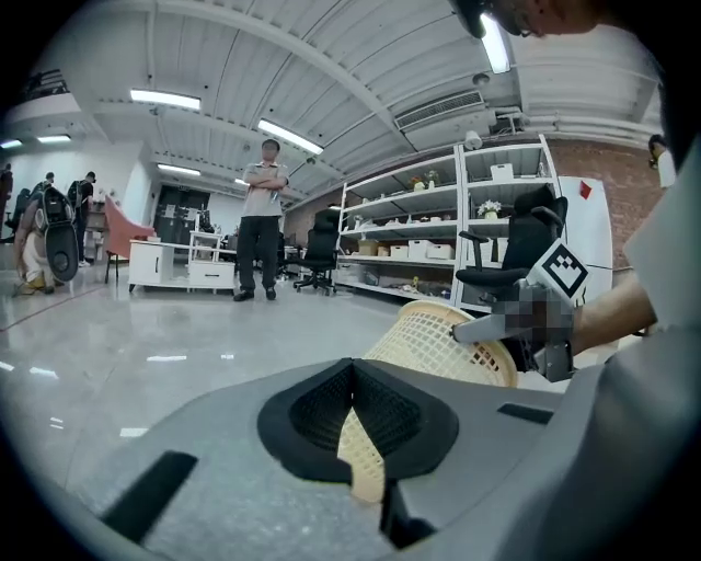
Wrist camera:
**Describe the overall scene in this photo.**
This is a wide, fisheye view of a large indoor room with a shiny pale floor, white shelving and long ceiling lights. A gripper is in the foreground, and an arm at the right reaches toward a pale yellow basket with a hand-held device. Several people are in the room, including one standing with folded arms.

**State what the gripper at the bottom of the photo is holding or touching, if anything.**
It seems to be gripping the pale yellow basket

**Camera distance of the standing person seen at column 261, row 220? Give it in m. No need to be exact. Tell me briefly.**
1.4 meters, roughly.

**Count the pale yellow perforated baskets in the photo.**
One

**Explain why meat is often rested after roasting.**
Resting lets the juices settle back into the meat, so less runs out when it is sliced.

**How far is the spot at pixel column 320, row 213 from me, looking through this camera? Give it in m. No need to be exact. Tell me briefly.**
Estimated at 3.8 meters.

